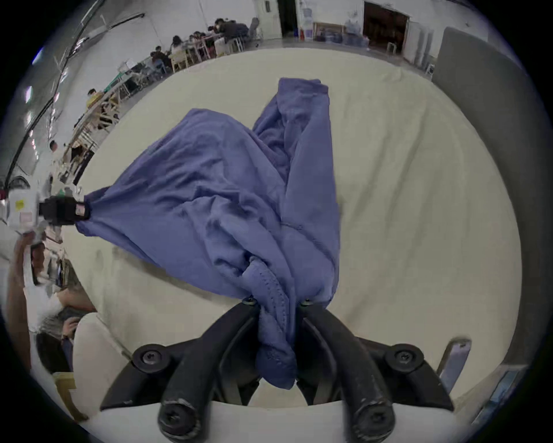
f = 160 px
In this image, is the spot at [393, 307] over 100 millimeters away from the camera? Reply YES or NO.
YES
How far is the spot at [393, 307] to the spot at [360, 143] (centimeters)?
24.9 centimeters
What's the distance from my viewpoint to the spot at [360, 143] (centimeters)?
23.4 centimeters
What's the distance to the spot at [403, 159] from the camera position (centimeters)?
21.3 centimeters
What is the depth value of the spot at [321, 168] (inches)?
9.2 inches
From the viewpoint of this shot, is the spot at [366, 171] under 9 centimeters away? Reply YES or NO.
NO
